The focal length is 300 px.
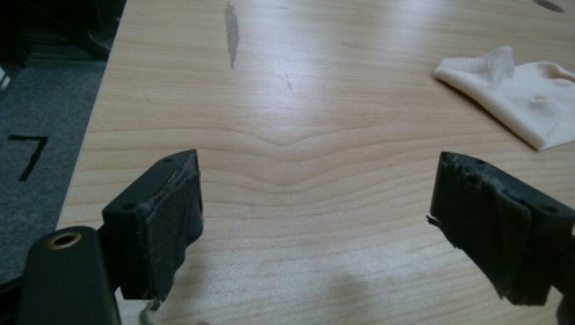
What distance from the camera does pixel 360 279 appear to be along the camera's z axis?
0.116 m

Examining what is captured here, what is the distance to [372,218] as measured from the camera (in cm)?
13.5

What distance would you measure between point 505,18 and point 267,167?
1.290 feet

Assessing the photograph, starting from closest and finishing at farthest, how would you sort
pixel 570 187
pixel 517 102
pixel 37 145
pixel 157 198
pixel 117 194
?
pixel 157 198 → pixel 117 194 → pixel 570 187 → pixel 517 102 → pixel 37 145

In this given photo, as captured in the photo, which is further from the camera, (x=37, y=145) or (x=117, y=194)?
(x=37, y=145)

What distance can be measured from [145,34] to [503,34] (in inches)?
14.13

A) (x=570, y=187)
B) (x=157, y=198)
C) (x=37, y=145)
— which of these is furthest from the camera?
(x=37, y=145)

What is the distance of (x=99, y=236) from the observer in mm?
65

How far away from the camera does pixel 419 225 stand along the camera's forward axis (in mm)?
137

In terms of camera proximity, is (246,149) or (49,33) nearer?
(246,149)

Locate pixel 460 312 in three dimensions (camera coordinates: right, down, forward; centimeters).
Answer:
(6.8, 5.9, 11.5)

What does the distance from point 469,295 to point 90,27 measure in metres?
1.314

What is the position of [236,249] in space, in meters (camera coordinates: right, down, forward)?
(-0.020, 0.034, 0.114)

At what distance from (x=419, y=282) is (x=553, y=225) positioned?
0.227 ft

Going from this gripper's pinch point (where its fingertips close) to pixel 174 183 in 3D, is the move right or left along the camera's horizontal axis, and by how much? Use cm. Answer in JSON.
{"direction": "left", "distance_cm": 3.9}

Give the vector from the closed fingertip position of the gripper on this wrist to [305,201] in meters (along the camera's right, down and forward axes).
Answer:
(-0.001, 0.010, 0.020)

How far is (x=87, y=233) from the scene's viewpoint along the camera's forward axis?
63 mm

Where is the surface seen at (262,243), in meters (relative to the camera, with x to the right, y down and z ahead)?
(-0.010, 0.032, 0.118)

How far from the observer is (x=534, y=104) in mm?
205

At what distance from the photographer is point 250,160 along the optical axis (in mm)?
142

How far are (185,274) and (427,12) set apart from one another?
347 mm

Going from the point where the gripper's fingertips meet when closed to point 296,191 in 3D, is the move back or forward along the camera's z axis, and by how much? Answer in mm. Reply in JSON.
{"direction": "forward", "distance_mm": 23}

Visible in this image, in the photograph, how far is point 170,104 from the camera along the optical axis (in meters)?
0.155

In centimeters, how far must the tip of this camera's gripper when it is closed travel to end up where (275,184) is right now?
2.7

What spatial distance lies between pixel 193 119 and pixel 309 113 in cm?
6.6

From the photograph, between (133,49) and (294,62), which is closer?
(133,49)

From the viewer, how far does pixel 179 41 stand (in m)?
0.192
